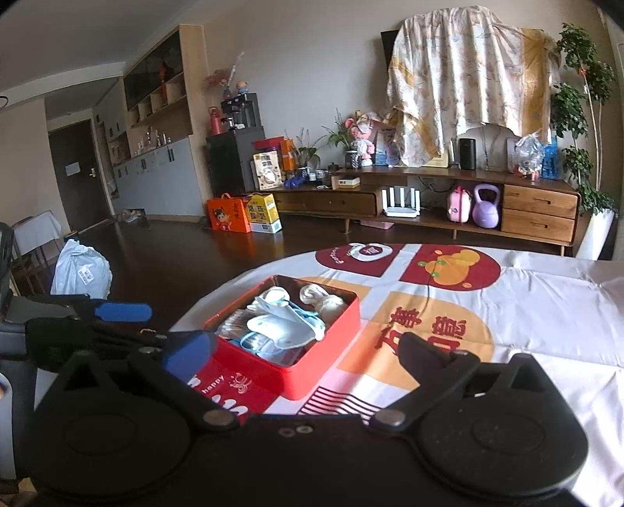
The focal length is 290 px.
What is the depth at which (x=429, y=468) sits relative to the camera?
0.040m

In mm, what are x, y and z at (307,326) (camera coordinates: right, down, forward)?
(2, 73, 349)

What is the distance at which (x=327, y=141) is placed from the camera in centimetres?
220.5

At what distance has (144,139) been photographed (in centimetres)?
347.9

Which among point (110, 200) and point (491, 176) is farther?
point (110, 200)

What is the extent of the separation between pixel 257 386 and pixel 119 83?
15.840 ft

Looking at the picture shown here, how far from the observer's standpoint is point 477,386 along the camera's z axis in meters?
0.074

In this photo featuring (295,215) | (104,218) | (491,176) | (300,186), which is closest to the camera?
(491,176)

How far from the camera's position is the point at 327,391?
0.356 m

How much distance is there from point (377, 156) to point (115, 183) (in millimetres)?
4571

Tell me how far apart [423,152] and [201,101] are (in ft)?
7.337

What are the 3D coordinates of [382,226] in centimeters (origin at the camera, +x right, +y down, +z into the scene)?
(57.3, -29.4, 211.0)

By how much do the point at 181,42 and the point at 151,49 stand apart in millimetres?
709

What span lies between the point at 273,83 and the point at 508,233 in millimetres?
2203

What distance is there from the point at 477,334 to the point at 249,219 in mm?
2245

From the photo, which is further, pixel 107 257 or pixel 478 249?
pixel 107 257

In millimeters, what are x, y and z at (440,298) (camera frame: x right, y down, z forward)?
(249, 60, 498)

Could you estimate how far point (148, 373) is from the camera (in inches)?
2.75

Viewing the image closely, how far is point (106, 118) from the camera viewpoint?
3.624 meters

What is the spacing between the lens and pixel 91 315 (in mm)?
183

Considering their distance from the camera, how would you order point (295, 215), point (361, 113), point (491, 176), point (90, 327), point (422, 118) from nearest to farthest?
point (90, 327) < point (491, 176) < point (422, 118) < point (361, 113) < point (295, 215)

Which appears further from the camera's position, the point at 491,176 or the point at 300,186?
the point at 300,186

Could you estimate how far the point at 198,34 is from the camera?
7.410ft
